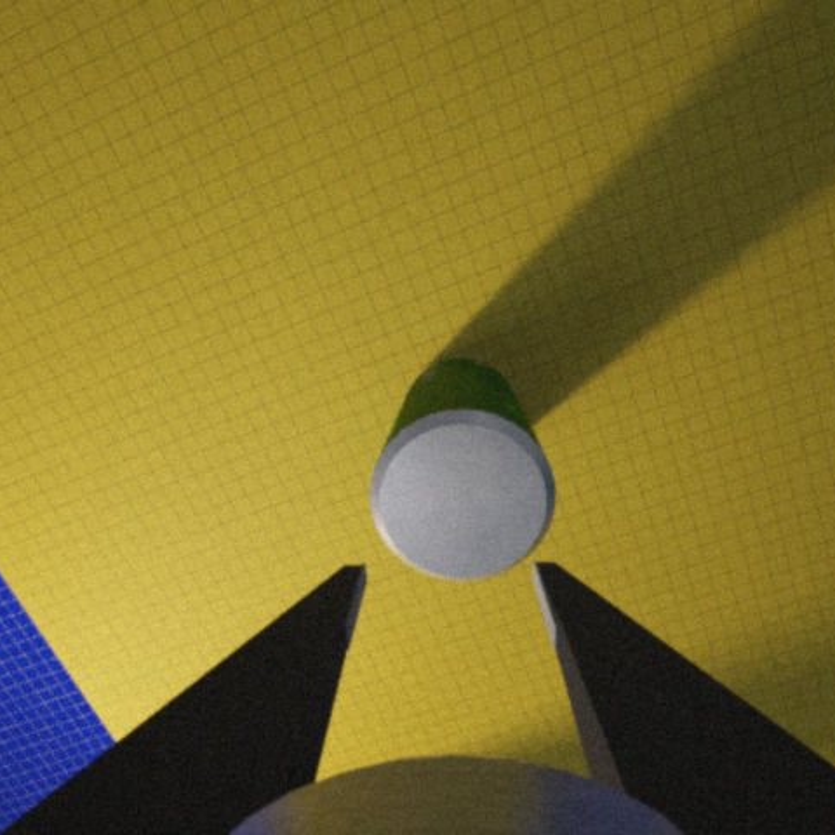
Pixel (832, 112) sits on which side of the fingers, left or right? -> Right, that's it.
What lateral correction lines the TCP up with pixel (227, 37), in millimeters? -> 107mm to the left to line up with pixel (227, 37).
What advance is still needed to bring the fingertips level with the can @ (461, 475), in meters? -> I'd say 0.053m.
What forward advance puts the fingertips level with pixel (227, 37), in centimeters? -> Something like 17.4cm.
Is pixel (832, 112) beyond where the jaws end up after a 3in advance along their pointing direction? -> Yes.
